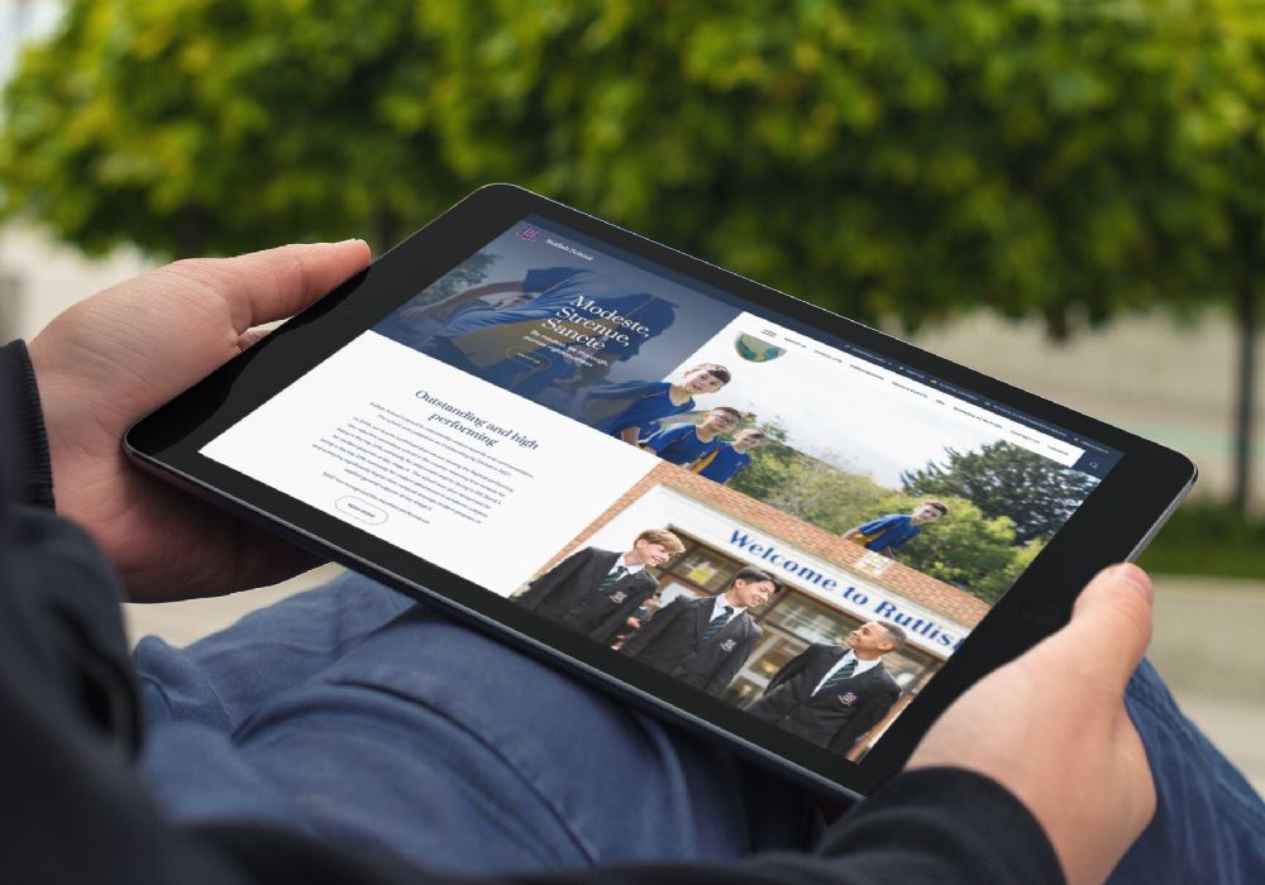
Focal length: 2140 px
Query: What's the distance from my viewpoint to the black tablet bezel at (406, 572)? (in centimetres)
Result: 54.9cm.
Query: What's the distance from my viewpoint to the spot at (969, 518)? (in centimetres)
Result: 56.4cm.
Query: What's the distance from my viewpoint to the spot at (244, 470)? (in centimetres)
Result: 57.2cm.
